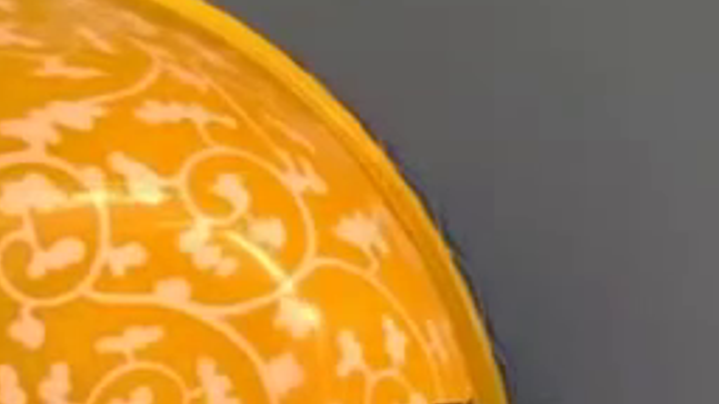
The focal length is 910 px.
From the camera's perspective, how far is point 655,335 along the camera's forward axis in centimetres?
15.6

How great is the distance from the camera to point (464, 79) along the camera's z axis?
6.47 inches

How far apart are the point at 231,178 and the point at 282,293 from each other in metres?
0.018

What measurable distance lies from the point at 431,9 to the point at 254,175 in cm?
5.5

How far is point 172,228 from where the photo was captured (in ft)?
0.445

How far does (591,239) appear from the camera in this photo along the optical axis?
15.9cm

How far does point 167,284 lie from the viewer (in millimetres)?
136

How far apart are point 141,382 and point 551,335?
0.233ft

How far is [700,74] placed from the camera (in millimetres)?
157

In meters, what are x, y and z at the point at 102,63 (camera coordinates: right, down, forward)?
(-0.033, -0.018, 0.122)

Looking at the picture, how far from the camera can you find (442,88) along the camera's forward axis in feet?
0.542

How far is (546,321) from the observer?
160 millimetres

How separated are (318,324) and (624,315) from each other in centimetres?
6.0

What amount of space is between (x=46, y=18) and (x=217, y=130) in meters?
0.026

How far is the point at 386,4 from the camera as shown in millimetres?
168

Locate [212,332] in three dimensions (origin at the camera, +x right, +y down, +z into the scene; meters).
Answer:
(-0.022, 0.020, 0.135)

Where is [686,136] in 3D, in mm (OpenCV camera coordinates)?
(57, -11, 157)
